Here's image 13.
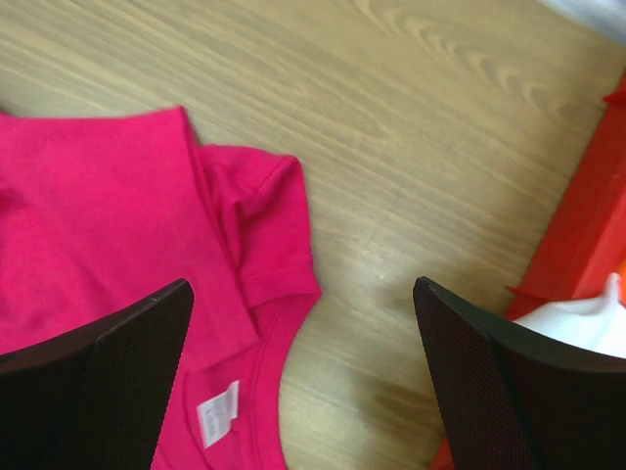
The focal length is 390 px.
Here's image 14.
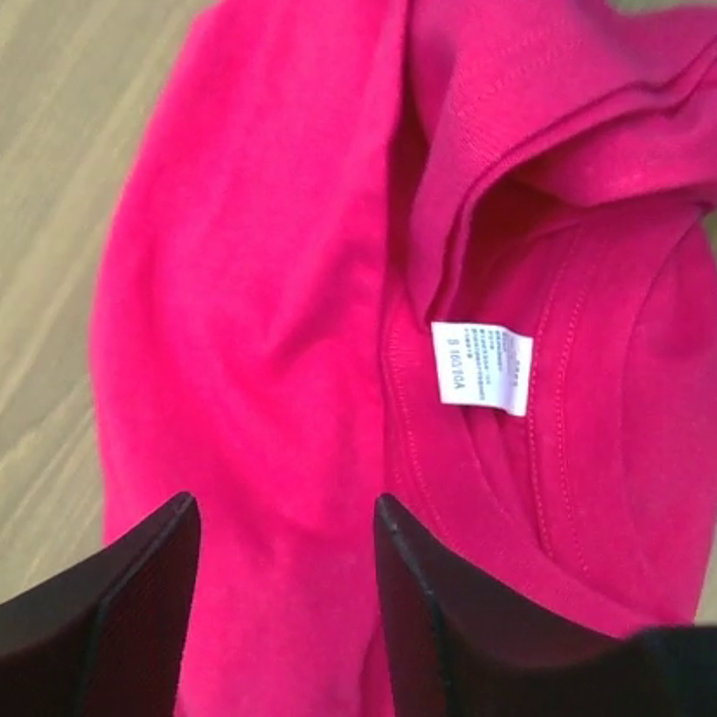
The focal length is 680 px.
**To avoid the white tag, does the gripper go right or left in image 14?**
Left.

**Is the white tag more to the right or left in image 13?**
Left.

